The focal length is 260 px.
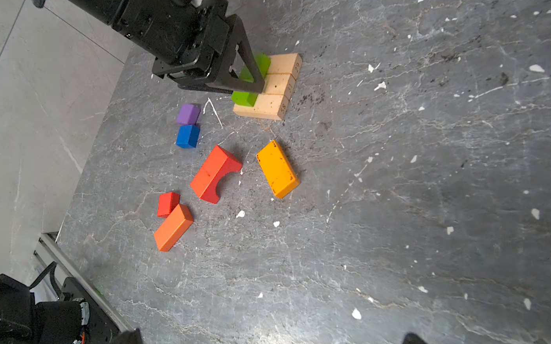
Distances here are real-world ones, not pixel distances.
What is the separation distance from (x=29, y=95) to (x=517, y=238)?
0.821m

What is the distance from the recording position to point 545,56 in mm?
210

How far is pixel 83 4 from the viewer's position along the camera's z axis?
0.667ft

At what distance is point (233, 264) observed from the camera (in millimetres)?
297

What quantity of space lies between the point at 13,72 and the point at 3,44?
0.158ft

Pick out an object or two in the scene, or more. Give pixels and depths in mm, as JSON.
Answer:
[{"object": "yellow-orange block", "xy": [277, 169], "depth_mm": 289}]

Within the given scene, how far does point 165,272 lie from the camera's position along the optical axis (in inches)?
13.81

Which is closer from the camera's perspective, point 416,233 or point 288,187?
point 416,233

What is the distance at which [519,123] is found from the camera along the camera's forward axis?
204mm

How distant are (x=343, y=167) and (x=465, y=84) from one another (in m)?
0.118

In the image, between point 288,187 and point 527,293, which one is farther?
point 288,187

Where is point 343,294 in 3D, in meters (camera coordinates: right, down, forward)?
(0.059, 0.102, 0.227)

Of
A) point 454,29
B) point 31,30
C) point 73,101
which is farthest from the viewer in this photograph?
point 73,101

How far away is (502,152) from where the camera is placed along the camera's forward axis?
203 mm

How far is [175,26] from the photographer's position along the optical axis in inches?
9.58

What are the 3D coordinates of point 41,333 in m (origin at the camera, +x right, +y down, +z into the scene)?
(-0.325, 0.210, 0.343)

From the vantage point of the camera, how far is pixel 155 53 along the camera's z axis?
24.8cm

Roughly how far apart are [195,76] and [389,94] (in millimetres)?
188
